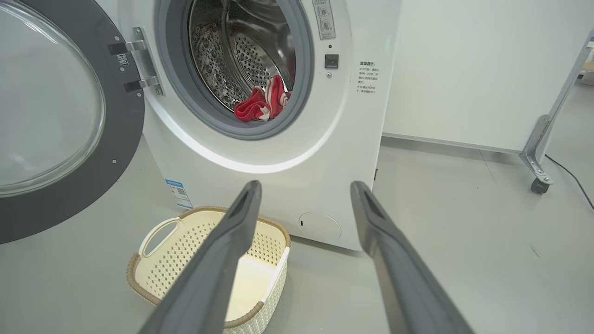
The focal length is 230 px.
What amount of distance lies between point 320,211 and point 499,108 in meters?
0.79

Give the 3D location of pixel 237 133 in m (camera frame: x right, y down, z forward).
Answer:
(-0.128, -0.108, 0.489)

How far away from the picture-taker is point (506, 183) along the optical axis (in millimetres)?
792

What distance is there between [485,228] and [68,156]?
98.0cm

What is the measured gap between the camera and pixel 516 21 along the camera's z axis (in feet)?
2.09

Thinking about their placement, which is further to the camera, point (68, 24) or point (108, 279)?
point (108, 279)

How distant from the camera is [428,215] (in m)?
0.69

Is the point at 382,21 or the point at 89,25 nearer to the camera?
the point at 382,21

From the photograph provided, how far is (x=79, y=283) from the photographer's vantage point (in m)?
0.54

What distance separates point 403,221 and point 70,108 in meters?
0.79

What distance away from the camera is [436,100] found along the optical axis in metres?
0.84

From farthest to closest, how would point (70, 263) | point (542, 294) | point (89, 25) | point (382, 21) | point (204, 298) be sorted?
point (70, 263) → point (542, 294) → point (89, 25) → point (382, 21) → point (204, 298)

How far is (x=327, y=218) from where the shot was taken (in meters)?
0.53

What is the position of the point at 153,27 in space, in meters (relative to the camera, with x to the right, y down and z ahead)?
(-0.270, -0.296, 0.418)

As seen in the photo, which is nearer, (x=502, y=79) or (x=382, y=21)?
(x=382, y=21)

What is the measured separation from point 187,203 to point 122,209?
290mm

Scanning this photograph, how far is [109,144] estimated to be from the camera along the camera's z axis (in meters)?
0.42

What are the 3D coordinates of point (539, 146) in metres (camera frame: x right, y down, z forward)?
(0.894, -0.135, 0.789)

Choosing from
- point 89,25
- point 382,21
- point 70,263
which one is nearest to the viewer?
point 382,21

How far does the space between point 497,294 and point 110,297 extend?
881mm

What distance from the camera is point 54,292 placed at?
20.31 inches

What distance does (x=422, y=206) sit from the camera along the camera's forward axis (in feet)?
2.36

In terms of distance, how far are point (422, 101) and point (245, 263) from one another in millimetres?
846
